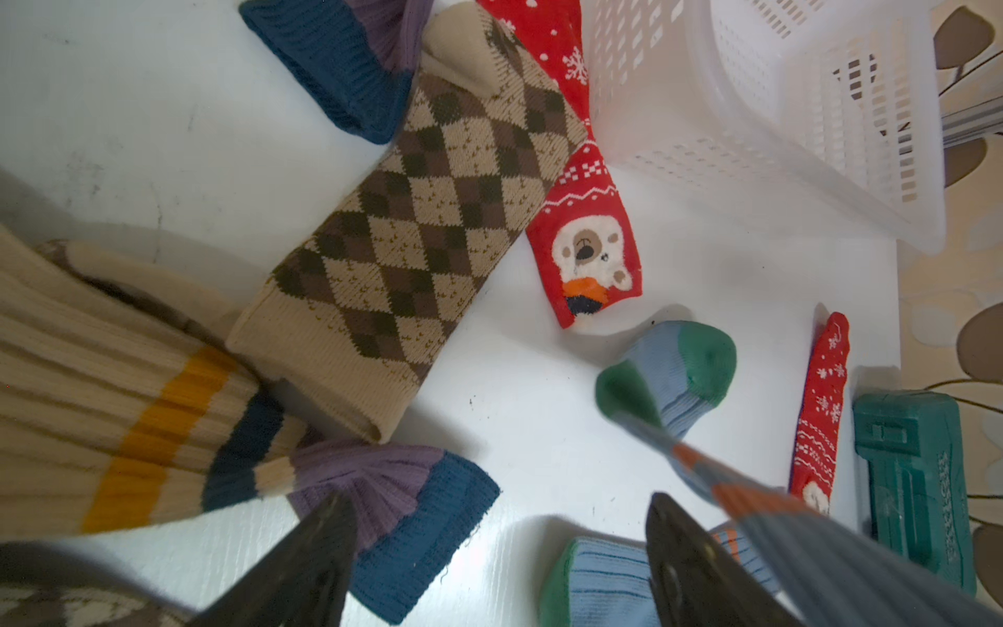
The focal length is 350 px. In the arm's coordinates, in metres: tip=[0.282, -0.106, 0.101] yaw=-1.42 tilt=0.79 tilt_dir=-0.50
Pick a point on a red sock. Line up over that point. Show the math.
Red sock: at (580, 233)
Spot straight below the gripper: (425, 457)
Error right in the image ~ 0.106 m
Error up in the image ~ 0.113 m
Image right, in the arm's axes = (cos(yaw), sin(yaw)) = (cos(-1.42), sin(-1.42)) = (0.150, -0.989)
Image up, in the arm's axes = (-sin(yaw), cos(yaw)) = (0.989, 0.150)
Move = error right * image right + error up * image up = 0.106 * (0.150, -0.989) + 0.113 * (0.989, 0.150) = (0.128, -0.088) m
New position = tip + move = (0.282, -0.106) + (0.128, -0.088) = (0.410, -0.194) m
Distance to move = sqrt(0.128**2 + (-0.088)**2) = 0.155 m
Lined up already (within 0.02 m)? 0.155 >= 0.02, so no
